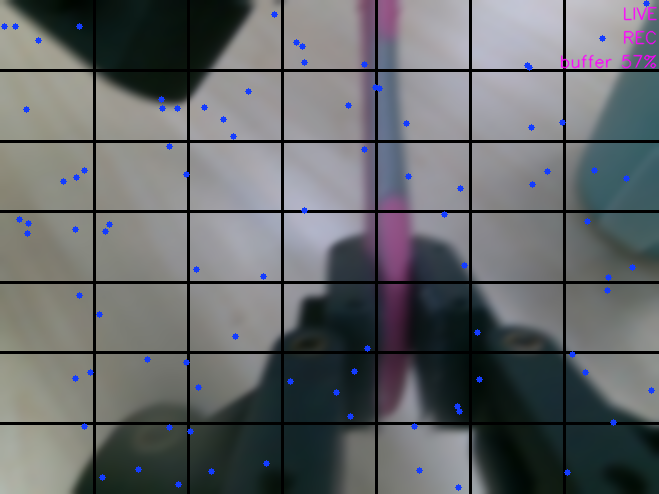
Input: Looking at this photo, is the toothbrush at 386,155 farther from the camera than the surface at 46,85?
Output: No.
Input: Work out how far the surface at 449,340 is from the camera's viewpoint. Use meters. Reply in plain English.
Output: It's roughly 0.07 meters from the lens.
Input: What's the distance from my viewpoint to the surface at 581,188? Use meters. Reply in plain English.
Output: Estimated at 0.19 meters.
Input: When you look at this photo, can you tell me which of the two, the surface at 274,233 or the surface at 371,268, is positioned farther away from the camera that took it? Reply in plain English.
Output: The surface at 274,233, it's more distant.
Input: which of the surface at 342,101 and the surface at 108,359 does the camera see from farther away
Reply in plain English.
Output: The surface at 342,101 is more distant.
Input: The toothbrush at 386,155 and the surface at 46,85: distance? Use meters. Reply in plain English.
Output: Approximately 0.26 meters.
